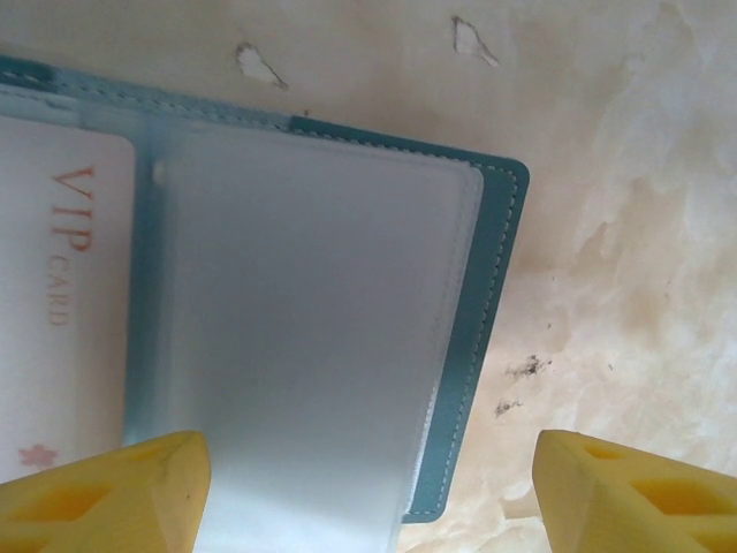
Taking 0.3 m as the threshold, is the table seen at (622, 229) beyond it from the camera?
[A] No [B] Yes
[A] No
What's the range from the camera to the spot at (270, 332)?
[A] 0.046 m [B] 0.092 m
[B] 0.092 m
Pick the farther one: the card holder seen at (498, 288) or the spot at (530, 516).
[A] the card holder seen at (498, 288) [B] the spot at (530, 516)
[B] the spot at (530, 516)
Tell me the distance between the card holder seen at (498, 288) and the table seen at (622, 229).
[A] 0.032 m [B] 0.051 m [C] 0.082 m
[B] 0.051 m
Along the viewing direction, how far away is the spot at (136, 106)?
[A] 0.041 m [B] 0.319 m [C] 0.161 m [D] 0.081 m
[D] 0.081 m
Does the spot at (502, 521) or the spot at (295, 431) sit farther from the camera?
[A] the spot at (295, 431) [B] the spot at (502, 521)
[B] the spot at (502, 521)
